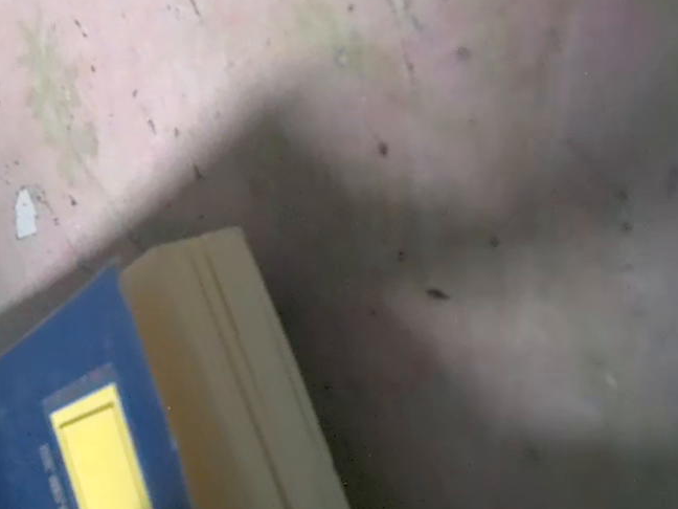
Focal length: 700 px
(1) Please estimate how far the spot at pixel (x=561, y=202) lies from the spot at pixel (x=297, y=114). Use centimeters.
Solution: around 3.9cm
(2) Which is more close to camera, the spot at pixel (x=501, y=255) or the spot at pixel (x=246, y=167)?
Solution: the spot at pixel (x=501, y=255)
(3) I'm wondering how far the spot at pixel (x=501, y=255) is from the spot at pixel (x=246, y=167). Use centimeters.
Solution: around 4.3cm
(4) Tell me how far into the scene the spot at pixel (x=339, y=218) sits, measured from the camera. Use centimeters.
Solution: around 10.0cm
